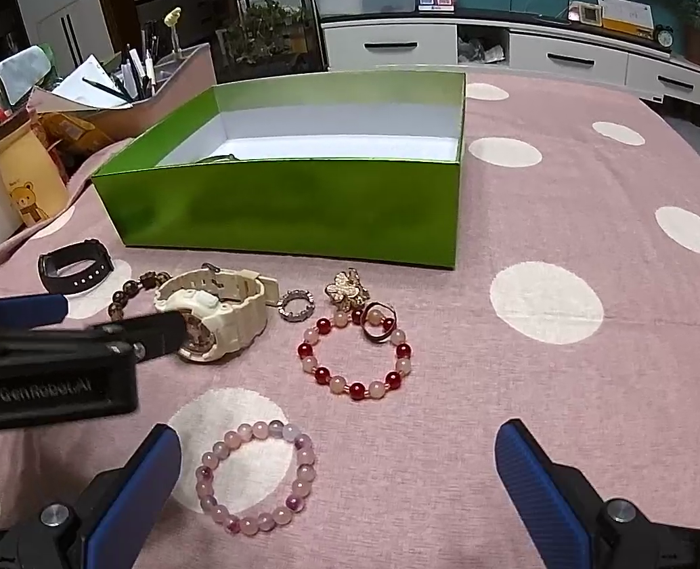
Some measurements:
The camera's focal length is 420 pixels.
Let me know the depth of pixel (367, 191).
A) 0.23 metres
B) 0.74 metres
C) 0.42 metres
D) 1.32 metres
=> A
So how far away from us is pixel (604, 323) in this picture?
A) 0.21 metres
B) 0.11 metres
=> A
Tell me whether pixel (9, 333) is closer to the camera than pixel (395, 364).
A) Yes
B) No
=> A
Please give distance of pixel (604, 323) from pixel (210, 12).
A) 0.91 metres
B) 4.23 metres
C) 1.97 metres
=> B
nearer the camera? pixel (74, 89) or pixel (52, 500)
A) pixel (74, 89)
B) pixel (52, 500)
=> B
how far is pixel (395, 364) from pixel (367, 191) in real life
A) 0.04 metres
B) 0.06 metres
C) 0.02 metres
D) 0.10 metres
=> D
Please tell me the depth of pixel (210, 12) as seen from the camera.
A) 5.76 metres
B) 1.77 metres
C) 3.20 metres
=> C
